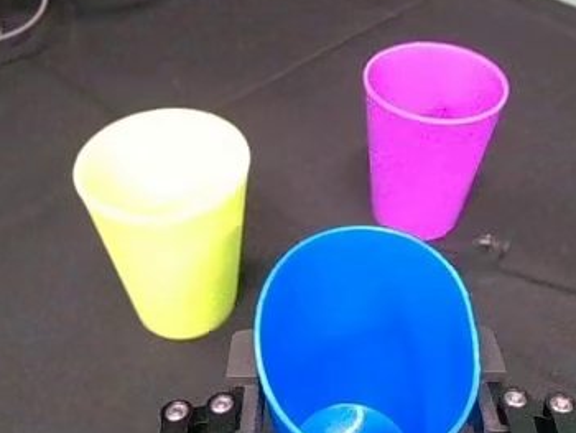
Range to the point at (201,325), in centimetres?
27.9 cm

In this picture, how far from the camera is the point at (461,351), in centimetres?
16.9 cm

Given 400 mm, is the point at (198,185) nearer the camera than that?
yes

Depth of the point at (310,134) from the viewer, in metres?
0.385 m

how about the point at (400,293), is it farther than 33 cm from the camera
no

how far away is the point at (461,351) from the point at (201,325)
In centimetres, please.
13.7 cm

